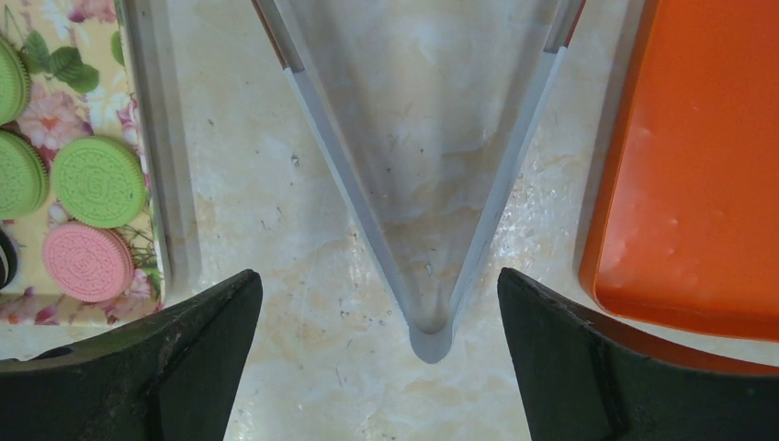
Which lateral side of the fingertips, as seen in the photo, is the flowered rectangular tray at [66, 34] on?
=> Left.
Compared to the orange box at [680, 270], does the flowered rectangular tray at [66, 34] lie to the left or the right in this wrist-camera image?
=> Left.
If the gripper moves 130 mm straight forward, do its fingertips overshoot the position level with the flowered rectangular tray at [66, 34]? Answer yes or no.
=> Yes.
